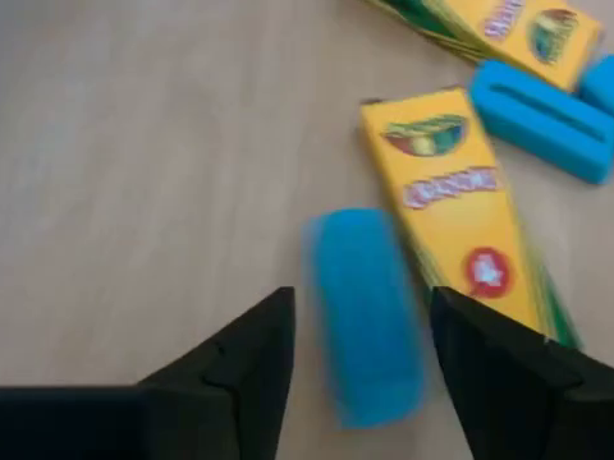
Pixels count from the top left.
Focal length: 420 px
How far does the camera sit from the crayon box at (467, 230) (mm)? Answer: It's about 120 millimeters away.
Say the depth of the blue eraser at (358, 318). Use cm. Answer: Close to 11.3 centimeters.
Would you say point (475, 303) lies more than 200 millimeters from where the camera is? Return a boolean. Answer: false
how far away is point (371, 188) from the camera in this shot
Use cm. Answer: About 13.5 centimeters.
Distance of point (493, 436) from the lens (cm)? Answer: 7.4 centimeters, roughly.
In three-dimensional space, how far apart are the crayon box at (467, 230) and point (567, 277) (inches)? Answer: roughly 1.6 inches
